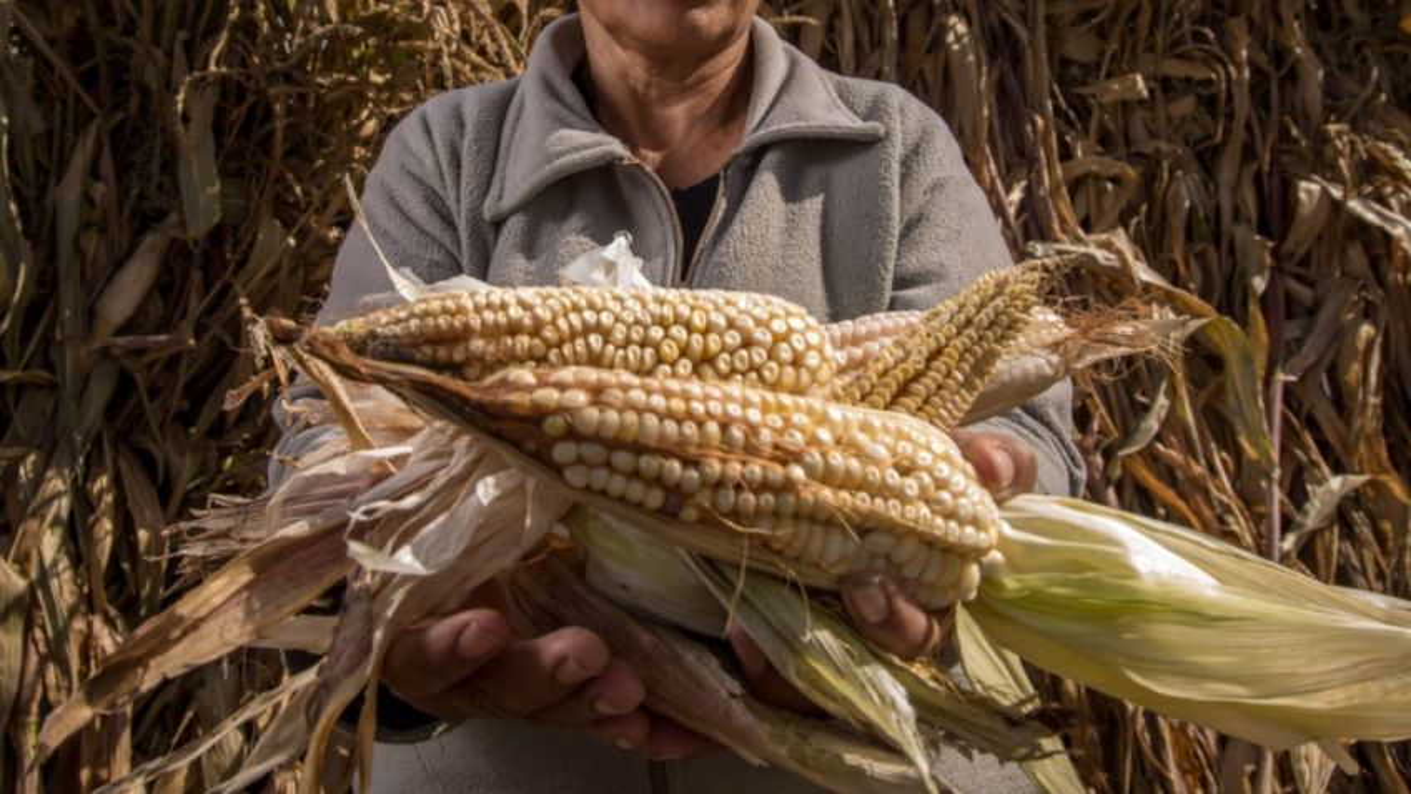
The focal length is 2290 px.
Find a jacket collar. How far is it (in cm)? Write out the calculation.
Position in the image: (584, 145)
Endpoints: (501, 132), (881, 125)
Size in the image = √((881 - 501)² + (132 - 125)²) = 380 px
Physical size ≈ 18.1 cm
Distance from the camera = focal length × physical size / size in the image = 2290 × 18.1 / 380 = 109.1 cm
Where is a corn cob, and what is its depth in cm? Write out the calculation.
Position in the image: (757, 468)
Endpoints: (453, 388), (992, 533)
Size in the image = √((992 - 453)² + (533 - 388)²) = 558 px
Physical size ≈ 19.9 cm
Distance from the camera = focal length × physical size / size in the image = 2290 × 19.9 / 558 = 81.7 cm
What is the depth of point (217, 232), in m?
1.362
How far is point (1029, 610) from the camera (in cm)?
88.8
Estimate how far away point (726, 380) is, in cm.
83.0
